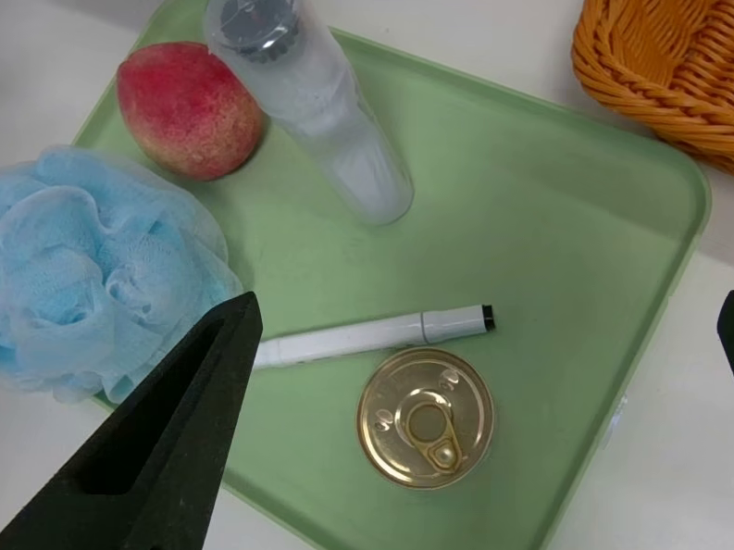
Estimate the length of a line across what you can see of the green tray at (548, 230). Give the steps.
Physical size ≈ 27.4 cm
Edge pixels: (287, 526), (495, 85)
Size in the image = √((495 − 287)² + (526 − 85)²) = 488 px
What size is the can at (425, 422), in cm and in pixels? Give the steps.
Physical size ≈ 6.6 cm
Edge pixels: (425, 347), (425, 488)
Size in the image = 488 − 347 = 141 px
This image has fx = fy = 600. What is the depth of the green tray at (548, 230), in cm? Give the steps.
Distance from the camera = focal length × physical size / size in the image = 600 × 27.4 / 488 = 33.7 cm
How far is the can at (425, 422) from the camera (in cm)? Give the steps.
Distance from the camera = focal length × physical size / size in the image = 600 × 6.6 / 141 = 28.1 cm
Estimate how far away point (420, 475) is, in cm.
27.6
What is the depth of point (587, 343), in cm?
31.0
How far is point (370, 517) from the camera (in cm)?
31.1
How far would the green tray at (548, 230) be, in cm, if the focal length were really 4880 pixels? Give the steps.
Distance from the camera = focal length × physical size / size in the image = 4880 × 27.4 / 488 = 274.0 cm
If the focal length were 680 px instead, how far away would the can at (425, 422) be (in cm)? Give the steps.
Distance from the camera = focal length × physical size / size in the image = 680 × 6.6 / 141 = 31.8 cm
